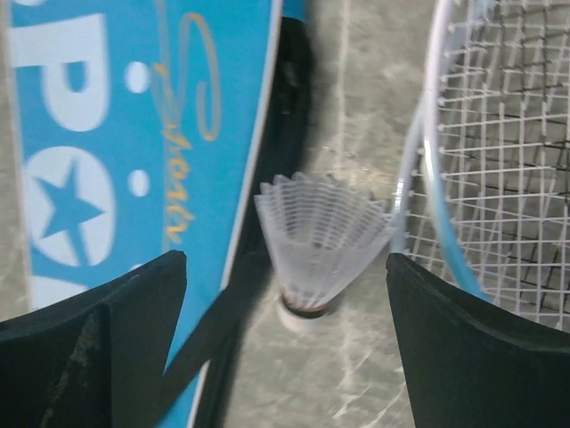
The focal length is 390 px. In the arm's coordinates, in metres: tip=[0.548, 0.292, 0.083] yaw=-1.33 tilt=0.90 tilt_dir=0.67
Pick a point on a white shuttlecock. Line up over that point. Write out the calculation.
White shuttlecock: at (327, 226)
Spot straight below the gripper: (296, 256)
Gap right in the picture ≈ -0.011 m (measured parallel to the ground, though from here the point appears right of the landing spot)
Gap up in the picture ≈ 0.006 m
Picture right, in the arm's axes = (cos(yaw), sin(yaw)) = (cos(-1.33), sin(-1.33)) = (0.238, -0.971)
Picture up, in the arm's axes = (-sin(yaw), cos(yaw)) = (0.971, 0.238)
Move = gap right × picture right + gap up × picture up = -0.011 × (0.238, -0.971) + 0.006 × (0.971, 0.238) = (0.003, 0.012) m
Goal = tip + move = (0.548, 0.292) + (0.003, 0.012) = (0.551, 0.304) m
Distance to move = √(0.003² + 0.012²) = 0.012 m
Already lined up (within 0.02 m)? 0.012 < 0.02, so yes
